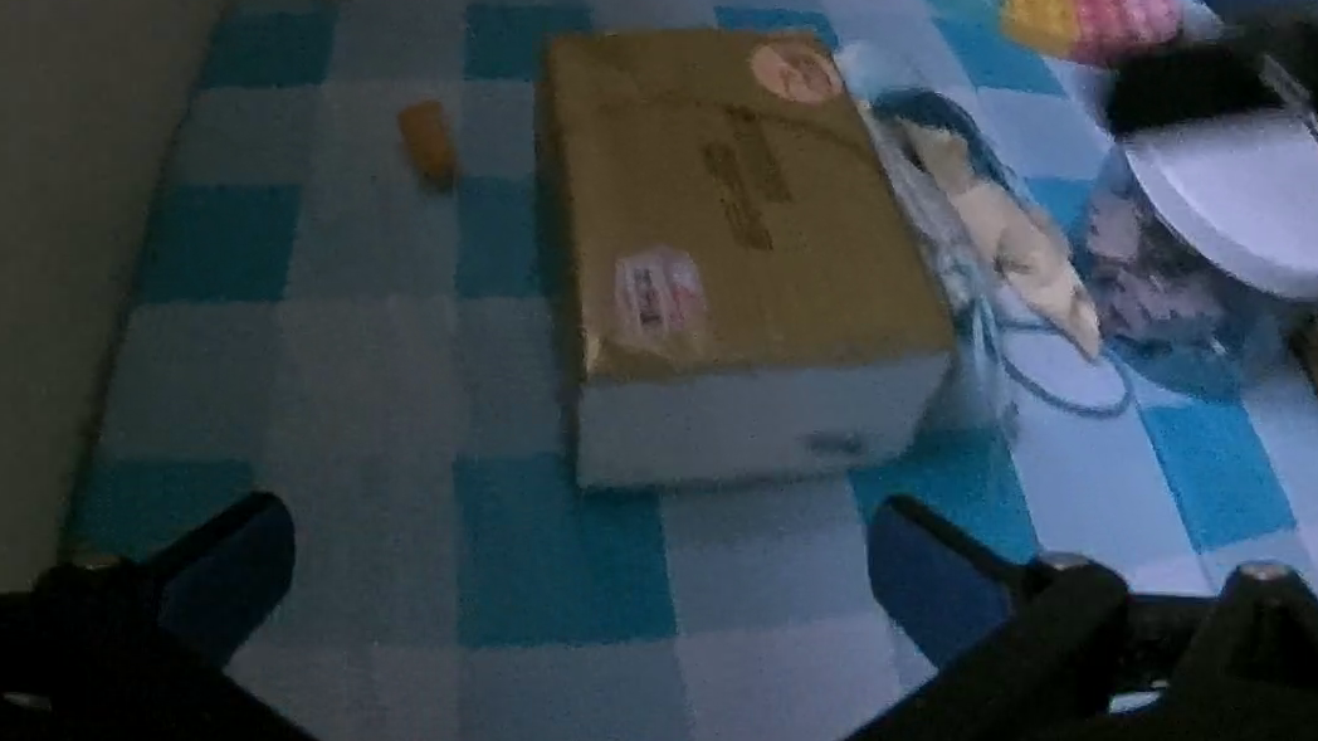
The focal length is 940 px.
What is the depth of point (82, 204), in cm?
24.9
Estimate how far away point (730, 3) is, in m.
0.408
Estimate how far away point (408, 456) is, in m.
0.252
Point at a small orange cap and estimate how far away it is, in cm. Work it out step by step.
Position in the image: (425, 144)
Opposite edges: (416, 104), (443, 189)
Size in the image = √((443 − 416)² + (189 − 104)²) = 89 px
True size ≈ 3.2 cm
Depth = focal length × true size / size in the image = 940 × 3.2 / 89 = 33.8 cm
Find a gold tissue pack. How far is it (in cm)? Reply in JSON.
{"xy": [725, 243], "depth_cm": 22.7}
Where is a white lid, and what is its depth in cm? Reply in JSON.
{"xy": [1221, 243], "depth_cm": 23.3}
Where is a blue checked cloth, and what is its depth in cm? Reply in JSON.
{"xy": [367, 444], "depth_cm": 25.2}
